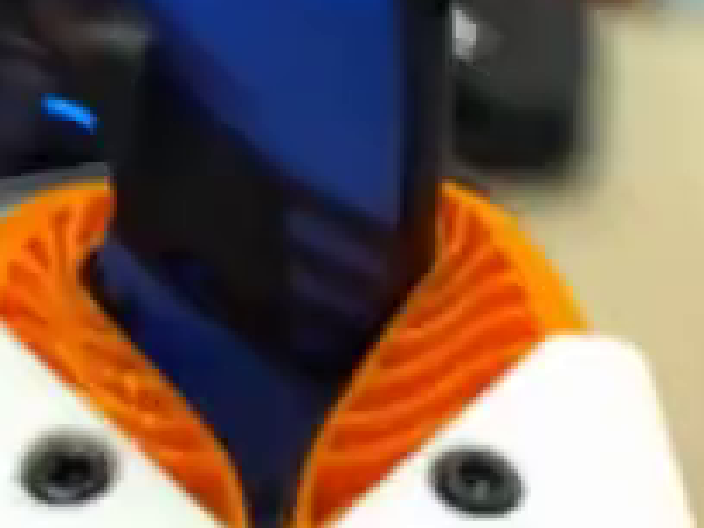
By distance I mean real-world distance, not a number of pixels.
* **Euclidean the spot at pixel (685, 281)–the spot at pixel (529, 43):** 18 cm.
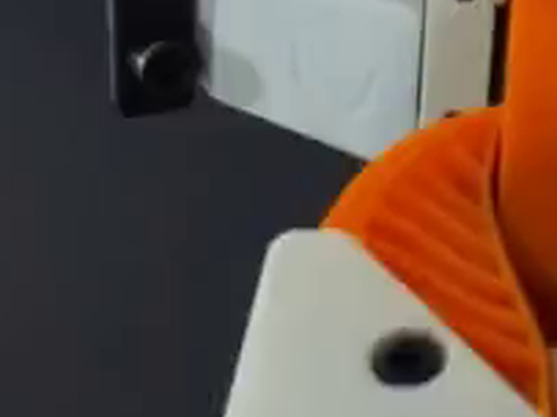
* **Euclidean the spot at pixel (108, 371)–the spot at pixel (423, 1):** 207 cm.
